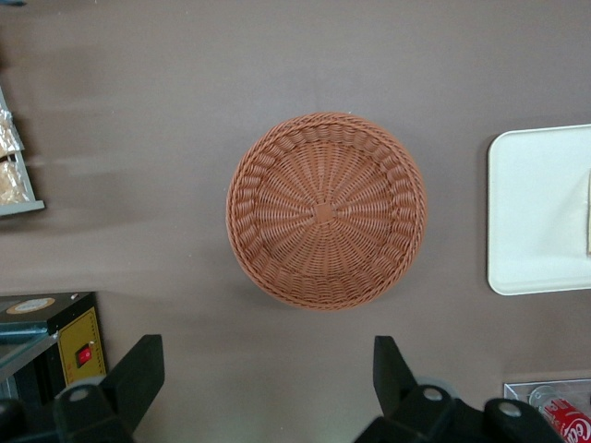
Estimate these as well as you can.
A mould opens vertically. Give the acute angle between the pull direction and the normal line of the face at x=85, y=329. 87 degrees
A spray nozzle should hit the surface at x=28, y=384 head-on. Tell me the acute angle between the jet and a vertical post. 27 degrees
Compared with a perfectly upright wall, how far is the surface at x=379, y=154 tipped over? 35 degrees
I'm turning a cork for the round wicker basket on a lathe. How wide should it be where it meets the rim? 10.8 in
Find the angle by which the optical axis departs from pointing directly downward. 9 degrees
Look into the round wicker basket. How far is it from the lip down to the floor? 1.8 in
